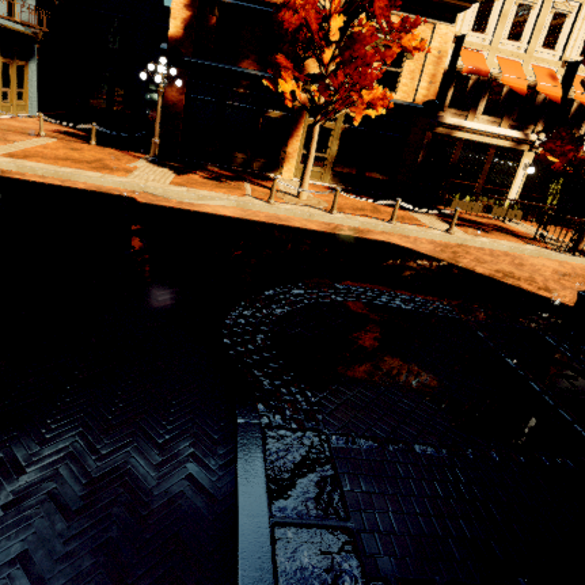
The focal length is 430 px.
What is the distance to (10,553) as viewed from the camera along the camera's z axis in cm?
284

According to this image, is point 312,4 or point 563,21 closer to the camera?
point 312,4

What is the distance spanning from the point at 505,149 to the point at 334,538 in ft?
67.9

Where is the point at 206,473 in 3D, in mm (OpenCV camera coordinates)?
(-740, 1516, 3777)

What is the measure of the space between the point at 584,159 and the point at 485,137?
18.2ft

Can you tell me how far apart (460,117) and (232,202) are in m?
12.3

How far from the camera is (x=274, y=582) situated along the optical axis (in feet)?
9.68

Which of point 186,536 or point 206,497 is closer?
point 186,536

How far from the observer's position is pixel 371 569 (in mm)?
3222

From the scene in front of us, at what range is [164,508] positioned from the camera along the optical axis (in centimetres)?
339

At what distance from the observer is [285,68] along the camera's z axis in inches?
473

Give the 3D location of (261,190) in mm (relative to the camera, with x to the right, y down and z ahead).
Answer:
(-1140, -3632, 15037)

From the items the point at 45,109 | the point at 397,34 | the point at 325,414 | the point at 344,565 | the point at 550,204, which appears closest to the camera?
the point at 344,565

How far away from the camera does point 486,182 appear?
67.0ft

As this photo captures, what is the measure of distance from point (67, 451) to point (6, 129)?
61.4 ft

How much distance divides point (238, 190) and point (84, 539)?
40.4ft

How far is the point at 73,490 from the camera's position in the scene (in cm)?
334

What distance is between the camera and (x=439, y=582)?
10.6ft

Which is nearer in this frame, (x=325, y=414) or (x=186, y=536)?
(x=186, y=536)

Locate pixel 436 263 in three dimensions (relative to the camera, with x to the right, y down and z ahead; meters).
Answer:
(3.63, -0.77, 11.29)

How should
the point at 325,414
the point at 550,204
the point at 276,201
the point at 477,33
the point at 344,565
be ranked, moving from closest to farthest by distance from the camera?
the point at 344,565 < the point at 325,414 < the point at 276,201 < the point at 477,33 < the point at 550,204

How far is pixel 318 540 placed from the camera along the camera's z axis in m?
3.30

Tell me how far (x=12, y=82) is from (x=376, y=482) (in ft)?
79.2
